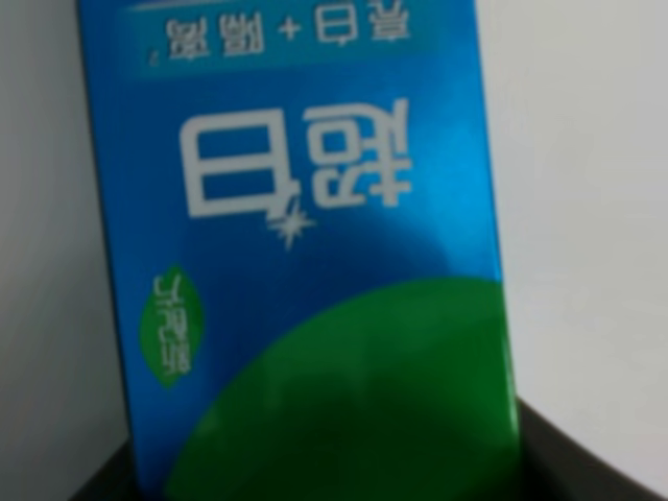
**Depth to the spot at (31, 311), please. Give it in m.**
approximately 0.125m

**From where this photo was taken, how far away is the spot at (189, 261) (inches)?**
approximately 3.0in

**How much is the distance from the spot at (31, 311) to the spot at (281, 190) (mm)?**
approximately 74mm

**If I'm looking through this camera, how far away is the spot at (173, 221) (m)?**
approximately 0.075m

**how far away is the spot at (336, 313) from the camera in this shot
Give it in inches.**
approximately 3.0in

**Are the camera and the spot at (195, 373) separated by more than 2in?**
yes

